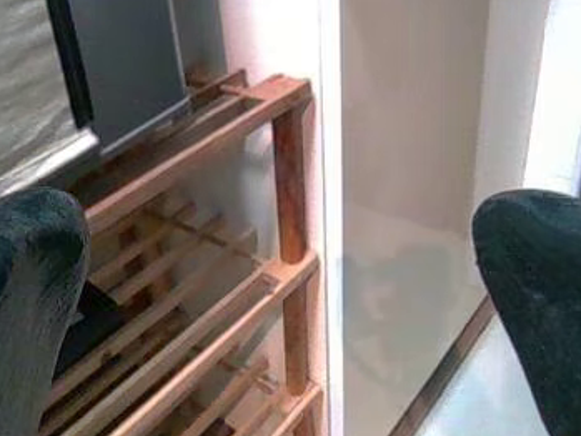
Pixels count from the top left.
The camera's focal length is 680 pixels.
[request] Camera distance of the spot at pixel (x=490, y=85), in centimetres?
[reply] Roughly 82.1 cm
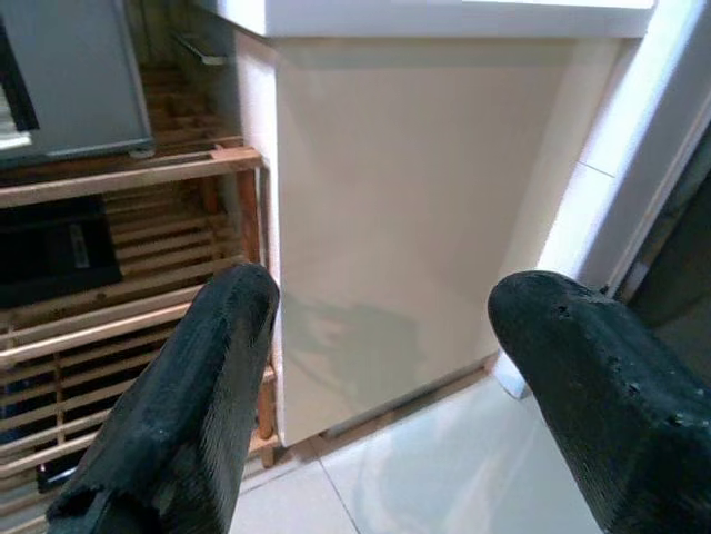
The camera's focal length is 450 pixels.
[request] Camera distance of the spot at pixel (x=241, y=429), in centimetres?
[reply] Roughly 7.8 cm
